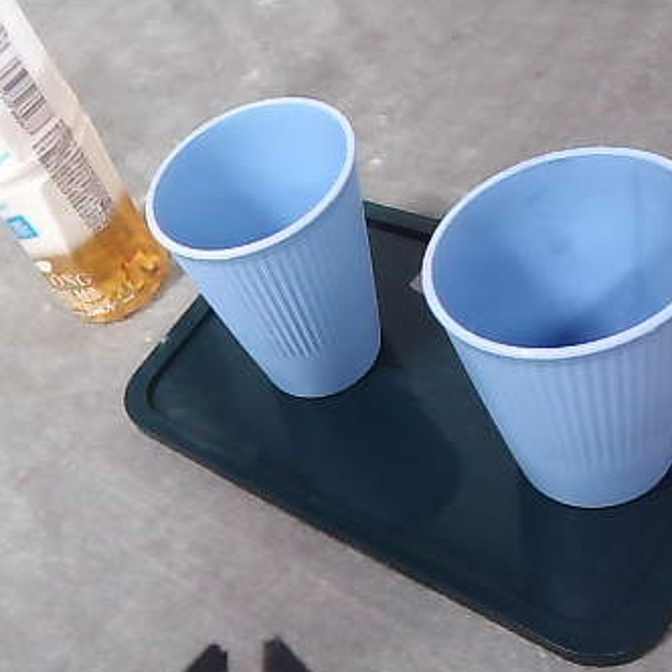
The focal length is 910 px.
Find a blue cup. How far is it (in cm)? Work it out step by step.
Position in the image: (254, 203)
Edge pixels: (241, 108), (280, 386)
Span in the image = √((280 − 241)² + (386 − 108)²) = 281 px
Actual span ≈ 11.6 cm
Depth = focal length × actual span ÷ span in the image = 910 × 11.6 ÷ 281 = 37.6 cm
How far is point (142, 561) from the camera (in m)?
0.40
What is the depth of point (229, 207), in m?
0.38
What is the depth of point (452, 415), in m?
0.38
